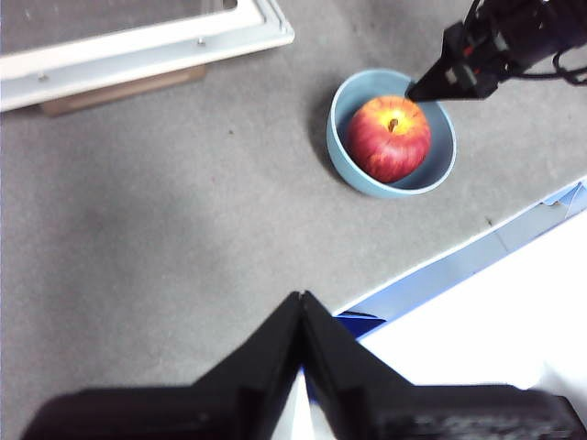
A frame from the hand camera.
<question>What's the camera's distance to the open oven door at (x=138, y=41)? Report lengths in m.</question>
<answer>0.327 meters</answer>
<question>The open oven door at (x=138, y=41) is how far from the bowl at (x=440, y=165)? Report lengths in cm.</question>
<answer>26.9 centimeters</answer>
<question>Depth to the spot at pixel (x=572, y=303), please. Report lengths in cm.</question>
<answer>43.2 centimeters</answer>
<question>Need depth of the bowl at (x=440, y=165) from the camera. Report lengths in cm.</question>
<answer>36.9 centimeters</answer>
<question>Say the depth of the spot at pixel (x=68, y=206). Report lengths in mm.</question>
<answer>316 millimeters</answer>
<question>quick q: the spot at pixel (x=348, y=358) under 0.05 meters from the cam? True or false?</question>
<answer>False</answer>
